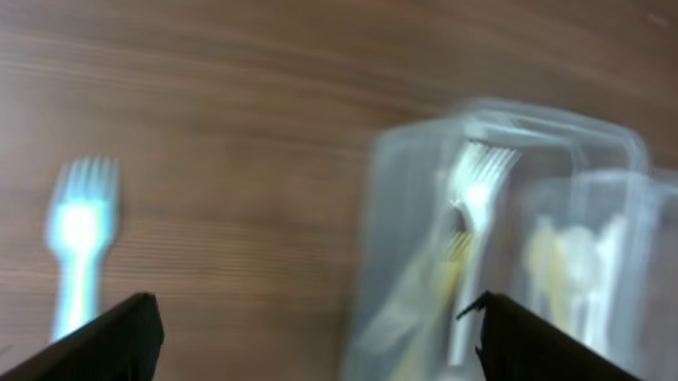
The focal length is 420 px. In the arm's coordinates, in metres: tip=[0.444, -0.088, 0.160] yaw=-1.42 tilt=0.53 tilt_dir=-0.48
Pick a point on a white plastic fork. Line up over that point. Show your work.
White plastic fork: at (83, 213)
Where the gripper would land: (230, 208)
Gap right in the image ≈ -0.081 m
Gap up in the image ≈ -0.001 m
Image right, in the arm's axes = (cos(yaw), sin(yaw)) = (cos(-1.42), sin(-1.42)) = (0.150, -0.989)
Image up, in the arm's axes = (-sin(yaw), cos(yaw)) = (0.989, 0.150)
Move = gap right * image right + gap up * image up = -0.081 * (0.150, -0.989) + (-0.001) * (0.989, 0.150) = (-0.013, 0.080) m
Goal = tip + move = (0.444, -0.088) + (-0.013, 0.080) = (0.431, -0.008) m
Length of the move = sqrt((-0.013)^2 + 0.080^2) = 0.081 m
Already lined up (within 0.02 m)? 0.081 >= 0.02, so no
